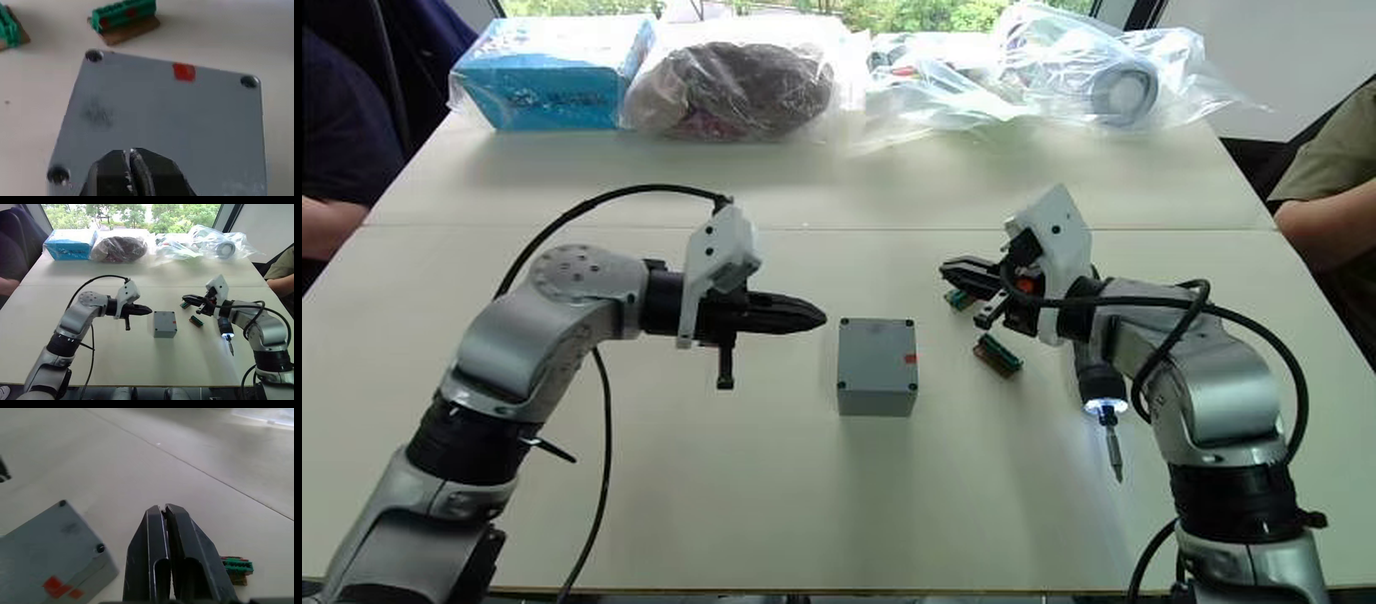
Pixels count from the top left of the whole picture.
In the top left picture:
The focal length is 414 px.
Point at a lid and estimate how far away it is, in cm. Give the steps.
Position in the image: (172, 121)
Edge pixels: (56, 141), (264, 155)
Apparent size = √((264 − 56)² + (155 − 141)²) = 208 px
True size ≈ 7.9 cm
Distance = focal length × true size / apparent size = 414 × 7.9 / 208 = 15.7 cm
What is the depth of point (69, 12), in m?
0.290
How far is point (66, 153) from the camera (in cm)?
15.3
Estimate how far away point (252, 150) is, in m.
0.157
